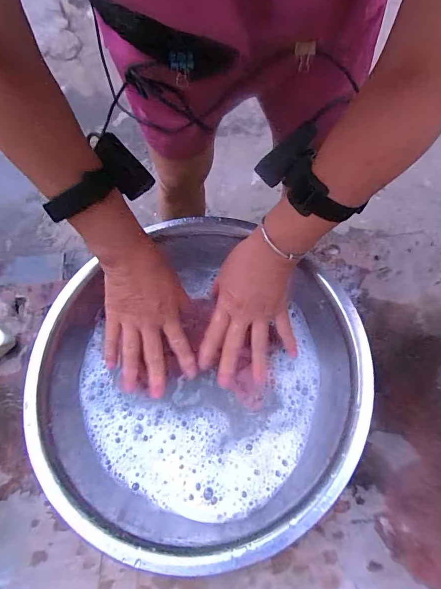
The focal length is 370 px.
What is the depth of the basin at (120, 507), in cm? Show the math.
Edge pixels: (197, 219), (197, 576)
Real span ≈ 41.3 cm
Span in the image = 576 − 219 = 357 px
Depth = focal length × real span / span in the image = 370 × 41.3 / 357 = 42.8 cm
